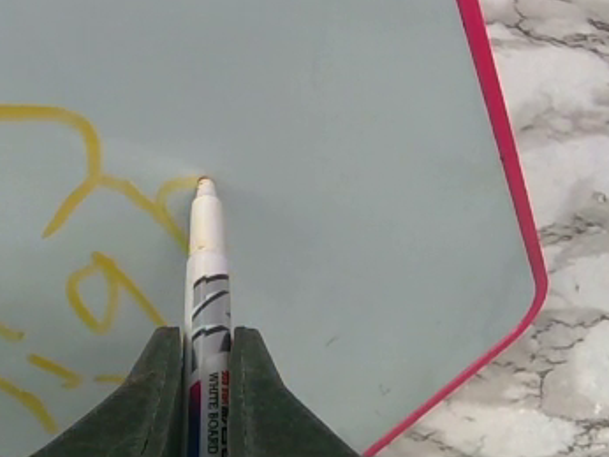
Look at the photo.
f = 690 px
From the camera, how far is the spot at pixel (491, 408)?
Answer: It's about 0.33 m away.
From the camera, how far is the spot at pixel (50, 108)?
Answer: It's about 0.15 m away.
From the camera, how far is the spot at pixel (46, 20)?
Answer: It's about 0.14 m away.
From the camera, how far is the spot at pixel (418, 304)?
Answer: It's about 0.26 m away.
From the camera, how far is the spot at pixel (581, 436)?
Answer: It's about 0.32 m away.
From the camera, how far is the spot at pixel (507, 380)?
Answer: It's about 0.33 m away.
